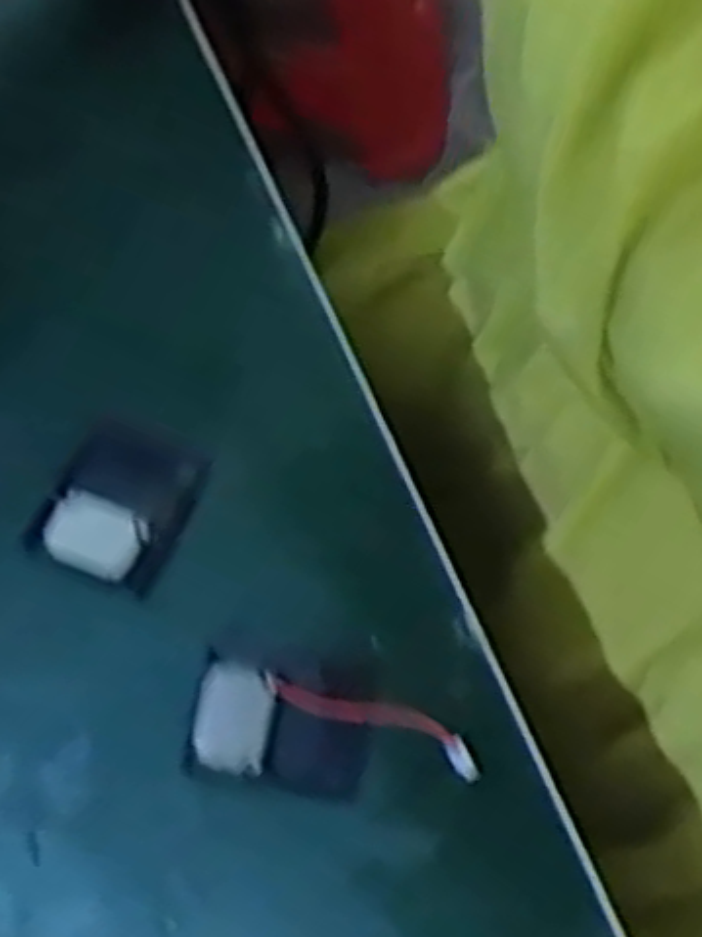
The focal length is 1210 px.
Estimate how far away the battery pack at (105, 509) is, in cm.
23.4
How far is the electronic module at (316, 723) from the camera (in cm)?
21.6
